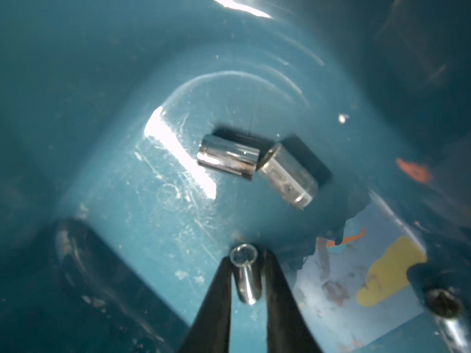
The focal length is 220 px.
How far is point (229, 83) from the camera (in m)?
0.08
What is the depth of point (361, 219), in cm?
8.5
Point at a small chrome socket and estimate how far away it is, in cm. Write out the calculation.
Pixel: (245, 276)
Edges: (234, 275), (260, 272)
Apparent size = √((260 - 234)² + (275 - 272)²) = 26 px
True size ≈ 1.1 cm
Depth = focal length · true size / apparent size = 220 · 1.1 / 26 = 9.3 cm
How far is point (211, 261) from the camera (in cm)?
10.1
